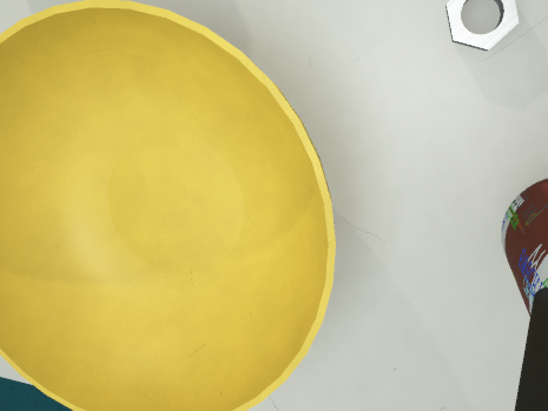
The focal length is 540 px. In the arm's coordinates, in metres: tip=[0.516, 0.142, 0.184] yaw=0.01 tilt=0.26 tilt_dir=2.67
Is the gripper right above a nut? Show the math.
Nut: at (504, 15)
Spot straight below the gripper: (372, 157)
Offset right in the picture ≈ 0.053 m
Offset up in the picture ≈ 0.061 m
Picture right, in the arm's axes = (cos(yaw), sin(yaw)) = (cos(0.01), sin(0.01)) = (1.000, 0.010)
Picture up, in the arm's axes = (-sin(yaw), cos(yaw)) = (-0.010, 1.000)
Move = offset right × picture right + offset up × picture up = 0.053 × (1.000, 0.010) + 0.061 × (-0.010, 1.000) = (0.052, 0.062) m
Target = tip + move = (0.516, 0.142) + (0.052, 0.062) = (0.568, 0.204) m
Distance to move = √(0.052² + 0.062²) = 0.081 m
Lined up (within 0.02 m)? 0.081 ≥ 0.02, so no
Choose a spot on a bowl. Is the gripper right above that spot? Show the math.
Bowl: at (133, 211)
Spot straight below the gripper: (372, 157)
Offset right in the picture ≈ -0.125 m
Offset up in the picture ≈ -0.033 m
Picture right, in the arm's axes = (cos(yaw), sin(yaw)) = (cos(0.01), sin(0.01)) = (1.000, 0.010)
Picture up, in the arm's axes = (-sin(yaw), cos(yaw)) = (-0.010, 1.000)
Move = offset right × picture right + offset up × picture up = -0.125 × (1.000, 0.010) + (-0.033) × (-0.010, 1.000) = (-0.125, -0.034) m
Target = tip + move = (0.516, 0.142) + (-0.125, -0.034) = (0.391, 0.108) m
Distance to move = √((-0.125)² + (-0.034)²) = 0.130 m
Lined up (within 0.02 m)? 0.130 ≥ 0.02, so no
